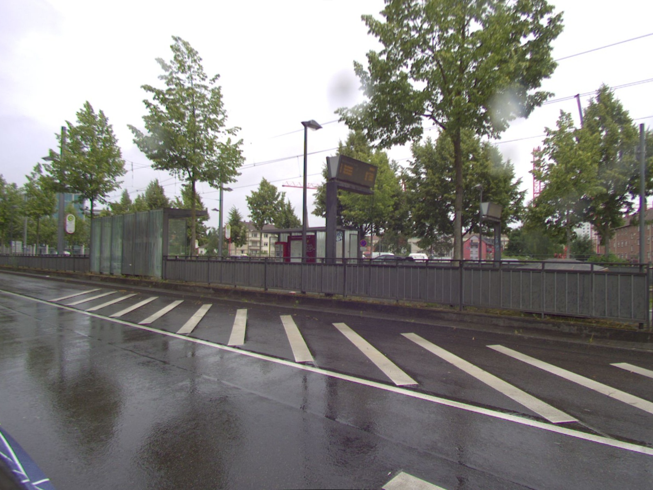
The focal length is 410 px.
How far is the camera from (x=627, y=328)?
19.6ft

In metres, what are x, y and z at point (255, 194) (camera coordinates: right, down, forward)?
(-4.94, -3.40, 28.48)

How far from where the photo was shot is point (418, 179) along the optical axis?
32316 mm

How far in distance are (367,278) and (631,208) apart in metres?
24.8

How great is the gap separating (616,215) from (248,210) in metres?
24.9

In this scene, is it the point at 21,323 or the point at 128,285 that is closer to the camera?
the point at 21,323

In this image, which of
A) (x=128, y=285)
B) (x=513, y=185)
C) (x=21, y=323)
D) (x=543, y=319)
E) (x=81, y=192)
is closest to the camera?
(x=543, y=319)

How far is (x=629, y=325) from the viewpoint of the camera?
6.10 metres

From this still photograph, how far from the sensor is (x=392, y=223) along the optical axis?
35.1 metres

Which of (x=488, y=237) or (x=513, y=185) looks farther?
(x=488, y=237)

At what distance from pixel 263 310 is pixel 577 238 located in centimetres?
2573

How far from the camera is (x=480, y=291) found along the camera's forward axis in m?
7.50

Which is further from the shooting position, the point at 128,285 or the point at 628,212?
the point at 628,212

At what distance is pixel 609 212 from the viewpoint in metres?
26.0

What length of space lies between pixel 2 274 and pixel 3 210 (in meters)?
8.13

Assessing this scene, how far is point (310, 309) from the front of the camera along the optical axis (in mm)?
9785

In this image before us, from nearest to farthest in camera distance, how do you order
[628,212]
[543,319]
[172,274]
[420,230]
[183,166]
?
[543,319], [183,166], [172,274], [628,212], [420,230]

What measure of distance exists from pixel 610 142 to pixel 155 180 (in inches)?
2382

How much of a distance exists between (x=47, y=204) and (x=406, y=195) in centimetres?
2576

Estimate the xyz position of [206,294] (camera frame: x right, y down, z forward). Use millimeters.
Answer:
(-3829, 1542, 13026)

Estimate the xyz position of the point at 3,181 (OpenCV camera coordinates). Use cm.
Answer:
(-2709, -521, 3438)

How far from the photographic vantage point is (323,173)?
37.9 metres

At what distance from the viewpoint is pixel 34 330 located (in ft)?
26.4
